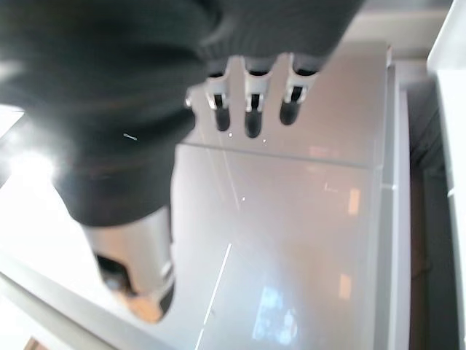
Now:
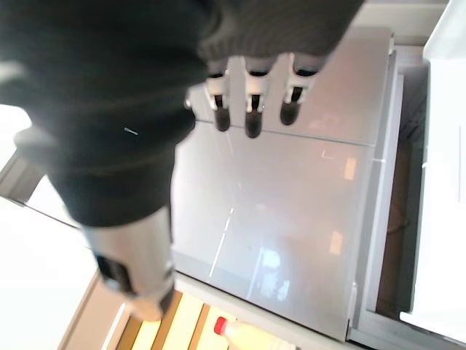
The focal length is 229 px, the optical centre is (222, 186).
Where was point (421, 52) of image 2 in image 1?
[424, 63]
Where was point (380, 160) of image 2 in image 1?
[391, 186]
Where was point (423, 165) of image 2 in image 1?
[449, 193]
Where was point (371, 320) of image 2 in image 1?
out of view
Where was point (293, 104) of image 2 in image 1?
on the gripper
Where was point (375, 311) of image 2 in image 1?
out of view
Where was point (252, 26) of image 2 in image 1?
on the gripper
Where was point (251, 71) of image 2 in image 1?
on the gripper
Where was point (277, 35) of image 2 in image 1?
on the gripper
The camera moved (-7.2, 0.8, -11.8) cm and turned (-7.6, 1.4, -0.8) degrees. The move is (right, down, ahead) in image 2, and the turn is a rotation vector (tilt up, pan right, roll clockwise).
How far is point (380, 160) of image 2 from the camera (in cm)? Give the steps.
Same point in image 1: (391, 186)
Lens distortion: small
Without the rotation = (391, 186) rotated by (7.6, -1.4, 0.8) degrees = (384, 158)
Shift in x = 384 - 380 = 4 px, too small to triangulate
Depth by eye ~ 60.8 cm
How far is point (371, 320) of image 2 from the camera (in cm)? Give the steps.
Same point in image 1: out of view, so can't triangulate
Depth by eye ~ 44.7 cm
